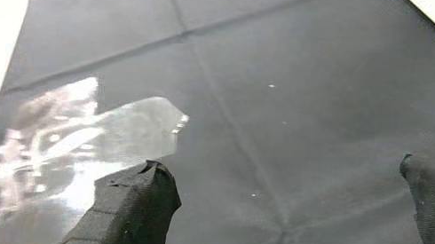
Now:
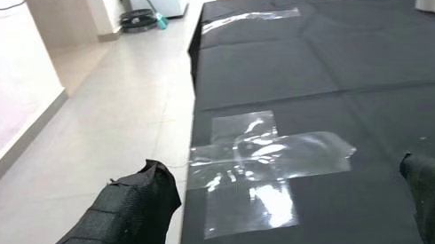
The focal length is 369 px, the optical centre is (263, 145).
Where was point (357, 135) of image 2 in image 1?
[193, 95]
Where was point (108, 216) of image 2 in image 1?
on the gripper
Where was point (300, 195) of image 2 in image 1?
hidden
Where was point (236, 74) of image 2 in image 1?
[62, 29]
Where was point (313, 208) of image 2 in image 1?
hidden
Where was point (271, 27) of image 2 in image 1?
out of view
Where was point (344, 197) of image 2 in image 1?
hidden
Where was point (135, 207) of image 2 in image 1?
on the gripper
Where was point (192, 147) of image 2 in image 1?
out of view
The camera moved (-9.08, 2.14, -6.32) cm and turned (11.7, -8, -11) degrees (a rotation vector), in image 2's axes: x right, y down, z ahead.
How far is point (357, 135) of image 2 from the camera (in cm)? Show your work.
Same point in image 1: (193, 95)
Lens distortion: small
Without the rotation = (193, 95) rotated by (-11.7, 8, 11) degrees = (249, 163)
Disparity in x = 249 - 357 = -108 px
Pixels from centre = 249 - 263 = -14 px
Depth = (focal length * move right - pixels from centre * move ahead) / disparity = (369 * (-9.08) - (-14) * (-6.32)) / (-108) = (-3350.52 - 88.48) / (-108) = -3439 / (-108) = 31.8 cm
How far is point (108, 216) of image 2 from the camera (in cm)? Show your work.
Same point in image 1: it moves with the camera, so can't triangulate
Depth by eye ~ 7.2 cm
